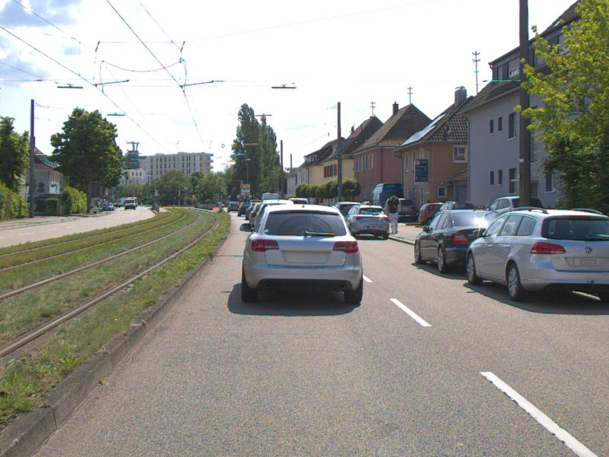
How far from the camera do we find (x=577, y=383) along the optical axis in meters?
7.32

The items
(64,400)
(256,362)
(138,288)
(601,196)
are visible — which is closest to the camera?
(64,400)

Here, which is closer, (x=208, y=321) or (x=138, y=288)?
(x=208, y=321)

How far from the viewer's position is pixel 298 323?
10642 mm

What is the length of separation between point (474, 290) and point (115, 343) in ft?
28.5

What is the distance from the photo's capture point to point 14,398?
576cm

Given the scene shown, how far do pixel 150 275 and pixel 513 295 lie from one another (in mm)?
6641

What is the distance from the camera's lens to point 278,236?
11764 millimetres

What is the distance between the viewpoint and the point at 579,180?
2656cm

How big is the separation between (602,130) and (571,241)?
11402 millimetres

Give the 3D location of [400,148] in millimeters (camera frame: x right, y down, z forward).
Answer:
(7908, -6285, 69478)

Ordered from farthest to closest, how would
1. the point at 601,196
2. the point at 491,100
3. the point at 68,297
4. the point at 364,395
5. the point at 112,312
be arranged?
the point at 491,100
the point at 601,196
the point at 68,297
the point at 112,312
the point at 364,395

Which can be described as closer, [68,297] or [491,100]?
[68,297]

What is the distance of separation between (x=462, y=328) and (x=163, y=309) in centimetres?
385

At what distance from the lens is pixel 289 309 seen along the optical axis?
12.0m

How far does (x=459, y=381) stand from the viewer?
7.34 meters

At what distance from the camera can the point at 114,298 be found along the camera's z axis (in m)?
11.6

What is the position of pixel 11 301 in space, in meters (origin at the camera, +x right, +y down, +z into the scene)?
(-4.07, 0.97, 11.71)

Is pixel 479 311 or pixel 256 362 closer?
pixel 256 362

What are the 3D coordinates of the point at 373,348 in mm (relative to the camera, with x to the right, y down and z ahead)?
(730, 1213, 8997)

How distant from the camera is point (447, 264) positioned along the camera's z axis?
62.6 ft

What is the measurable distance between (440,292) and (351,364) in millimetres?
7134

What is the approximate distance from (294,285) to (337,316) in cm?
77
